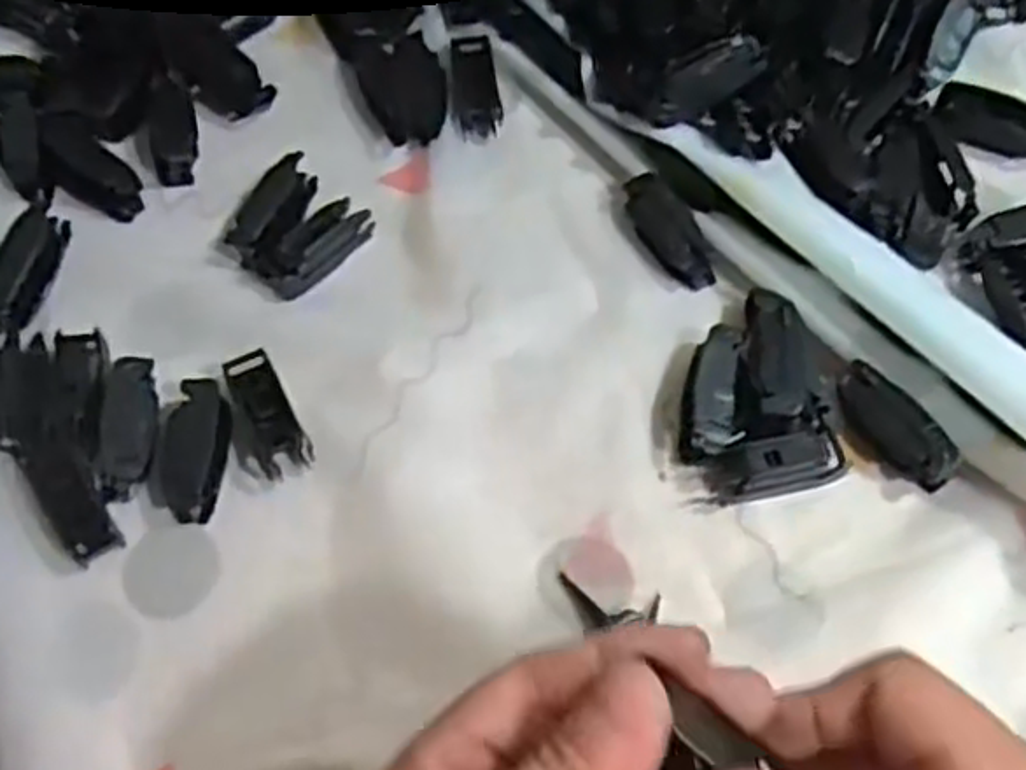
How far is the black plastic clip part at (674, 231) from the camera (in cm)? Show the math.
Endpoints: (638, 175), (698, 289)
True size ≈ 5.0 cm
Size in pixels = √((698 - 638)² + (289 - 175)²) = 129 px
Focal length ≈ 1080 px
Distance = focal length × true size / size in pixels = 1080 × 5.0 / 129 = 41.9 cm
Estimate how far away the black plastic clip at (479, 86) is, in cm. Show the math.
Endpoints: (462, 36), (482, 139)
True size ≈ 4.3 cm
Size in pixels = √((482 - 462)² + (139 - 36)²) = 105 px
Distance = focal length × true size / size in pixels = 1080 × 4.3 / 105 = 44.2 cm
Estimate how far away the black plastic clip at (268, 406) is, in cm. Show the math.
Endpoints: (246, 353), (303, 466)
True size ≈ 4.4 cm
Size in pixels = √((303 - 246)² + (466 - 353)²) = 127 px
Distance = focal length × true size / size in pixels = 1080 × 4.4 / 127 = 37.4 cm
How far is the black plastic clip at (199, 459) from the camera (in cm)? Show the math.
Endpoints: (206, 377), (180, 523)
True size ≈ 5.0 cm
Size in pixels = √((206 - 180)² + (523 - 377)²) = 148 px
Distance = focal length × true size / size in pixels = 1080 × 5.0 / 148 = 36.5 cm
